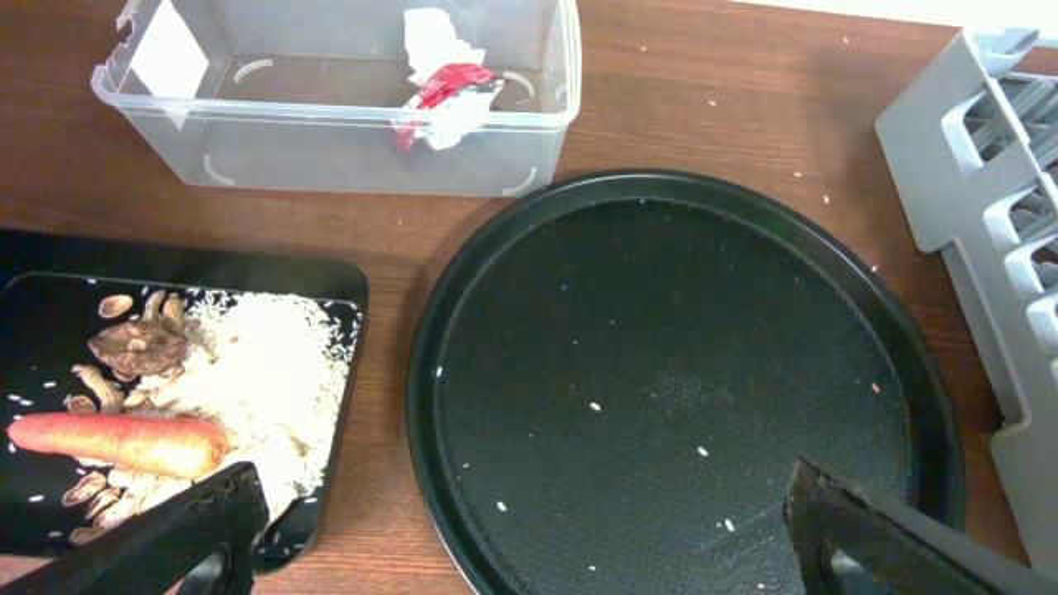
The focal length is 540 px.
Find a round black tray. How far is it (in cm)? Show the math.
Pixel: (695, 364)
Endpoints: (409, 382), (938, 382)
Span in pixels = 938 - 409 = 529 px
Real span ≈ 36.3 cm
Depth = focal length · real span / span in pixels = 540 · 36.3 / 529 = 37.1 cm
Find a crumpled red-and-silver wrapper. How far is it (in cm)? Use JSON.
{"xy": [447, 86], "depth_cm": 43.8}
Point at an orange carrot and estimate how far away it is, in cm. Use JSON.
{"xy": [114, 438], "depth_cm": 30.2}
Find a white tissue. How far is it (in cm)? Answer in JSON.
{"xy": [433, 33], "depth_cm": 44.8}
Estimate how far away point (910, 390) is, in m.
0.379
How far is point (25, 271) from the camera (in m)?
0.370
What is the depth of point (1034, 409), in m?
0.344
